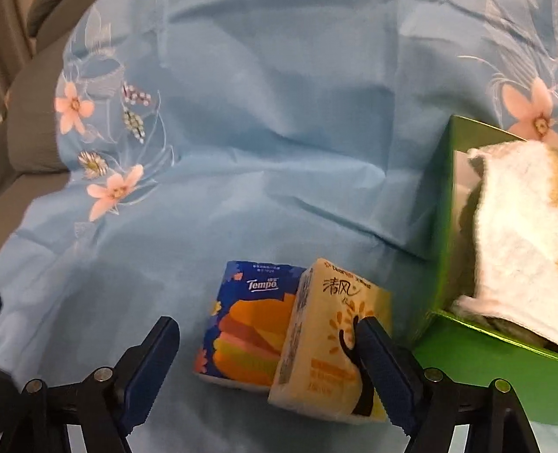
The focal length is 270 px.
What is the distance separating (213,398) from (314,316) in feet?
0.245

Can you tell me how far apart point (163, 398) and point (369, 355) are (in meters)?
0.113

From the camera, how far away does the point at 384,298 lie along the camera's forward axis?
0.403ft

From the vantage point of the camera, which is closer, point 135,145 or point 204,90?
point 204,90

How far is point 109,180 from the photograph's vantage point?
345 mm

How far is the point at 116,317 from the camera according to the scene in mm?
160

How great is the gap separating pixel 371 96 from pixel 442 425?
0.218m

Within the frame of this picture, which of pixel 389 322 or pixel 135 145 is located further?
pixel 135 145

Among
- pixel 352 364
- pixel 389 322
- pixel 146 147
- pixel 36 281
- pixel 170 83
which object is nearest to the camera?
pixel 352 364

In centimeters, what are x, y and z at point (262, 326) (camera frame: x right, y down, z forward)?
(-0.8, 4.6, 11.8)

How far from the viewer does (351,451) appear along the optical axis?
88mm

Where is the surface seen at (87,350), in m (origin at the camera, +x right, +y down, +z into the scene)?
(-0.137, 0.086, 0.140)

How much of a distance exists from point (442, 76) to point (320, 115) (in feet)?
0.379

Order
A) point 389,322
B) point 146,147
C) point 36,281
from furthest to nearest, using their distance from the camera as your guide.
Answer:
point 146,147, point 36,281, point 389,322

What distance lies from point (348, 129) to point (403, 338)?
178 mm

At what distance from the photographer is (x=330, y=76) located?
7.88 inches

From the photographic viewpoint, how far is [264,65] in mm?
220

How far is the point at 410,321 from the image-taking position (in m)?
0.134

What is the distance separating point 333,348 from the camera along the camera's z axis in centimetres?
9.4

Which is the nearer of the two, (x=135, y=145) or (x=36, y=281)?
(x=36, y=281)

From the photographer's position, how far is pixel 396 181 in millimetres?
231

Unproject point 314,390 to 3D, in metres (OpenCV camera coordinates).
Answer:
(0.013, 0.058, 0.082)

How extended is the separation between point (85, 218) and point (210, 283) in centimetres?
24.5
